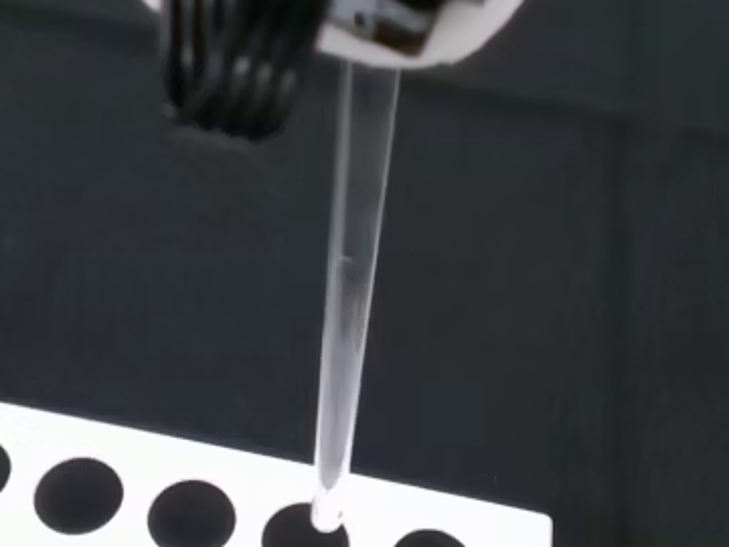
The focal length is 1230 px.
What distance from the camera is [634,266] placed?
19.29 inches

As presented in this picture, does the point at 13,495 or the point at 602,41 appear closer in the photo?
the point at 13,495

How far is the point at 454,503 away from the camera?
322 millimetres

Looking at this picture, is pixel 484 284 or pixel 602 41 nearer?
pixel 484 284

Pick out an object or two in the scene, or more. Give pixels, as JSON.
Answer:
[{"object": "thin clear glass rod", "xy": [347, 308]}]

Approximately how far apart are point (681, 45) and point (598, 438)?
218 millimetres

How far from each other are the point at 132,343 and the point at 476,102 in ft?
0.62

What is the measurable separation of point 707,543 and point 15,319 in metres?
0.25

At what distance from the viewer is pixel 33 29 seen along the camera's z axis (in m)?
0.53

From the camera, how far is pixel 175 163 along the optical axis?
49.3 cm

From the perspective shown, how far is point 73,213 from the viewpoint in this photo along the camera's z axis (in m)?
0.47

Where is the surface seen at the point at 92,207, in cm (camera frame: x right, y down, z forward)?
(-10.5, -2.5, 47.3)

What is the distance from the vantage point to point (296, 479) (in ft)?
1.05

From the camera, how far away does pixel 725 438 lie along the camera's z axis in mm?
448

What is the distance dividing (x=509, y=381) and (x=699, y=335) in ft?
0.26

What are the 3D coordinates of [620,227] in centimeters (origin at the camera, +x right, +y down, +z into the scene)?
(10.2, -1.8, 50.1)

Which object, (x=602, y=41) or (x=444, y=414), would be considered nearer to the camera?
(x=444, y=414)

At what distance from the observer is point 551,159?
0.52 m
